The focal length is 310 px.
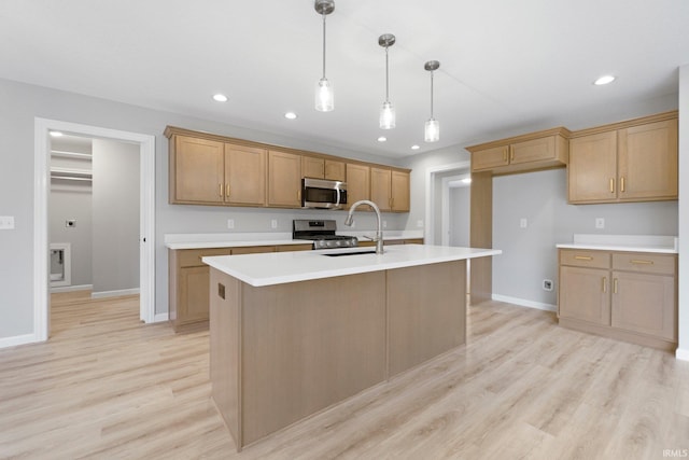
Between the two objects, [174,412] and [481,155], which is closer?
[174,412]

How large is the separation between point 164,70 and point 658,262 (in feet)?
15.0

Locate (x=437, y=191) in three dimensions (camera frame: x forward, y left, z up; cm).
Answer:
(550, -166, 69)

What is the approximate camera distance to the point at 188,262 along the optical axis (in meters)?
3.15

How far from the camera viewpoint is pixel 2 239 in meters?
2.74

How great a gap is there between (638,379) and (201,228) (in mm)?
4285

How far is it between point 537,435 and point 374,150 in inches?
178

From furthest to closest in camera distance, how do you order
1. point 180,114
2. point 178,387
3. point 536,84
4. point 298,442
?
point 180,114, point 536,84, point 178,387, point 298,442

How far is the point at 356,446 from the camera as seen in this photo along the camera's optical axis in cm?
152

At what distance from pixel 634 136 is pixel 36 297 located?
5.86 m

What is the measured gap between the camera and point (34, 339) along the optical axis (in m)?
2.85

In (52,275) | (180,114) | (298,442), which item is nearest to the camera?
(298,442)

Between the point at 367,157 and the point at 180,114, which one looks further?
the point at 367,157

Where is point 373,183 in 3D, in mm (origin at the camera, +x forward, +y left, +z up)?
(5070, -469, 762)

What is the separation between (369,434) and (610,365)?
6.89ft

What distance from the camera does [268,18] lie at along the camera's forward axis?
1.97 m

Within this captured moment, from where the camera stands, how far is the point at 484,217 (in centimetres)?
434

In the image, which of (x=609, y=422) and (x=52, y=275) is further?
(x=52, y=275)

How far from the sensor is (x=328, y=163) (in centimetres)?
455

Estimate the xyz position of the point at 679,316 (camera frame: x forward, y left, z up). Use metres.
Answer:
(2.53, -2.75, -0.71)

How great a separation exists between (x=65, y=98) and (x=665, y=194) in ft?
18.8

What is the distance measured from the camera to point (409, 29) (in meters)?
2.05

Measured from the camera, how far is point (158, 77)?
2717mm
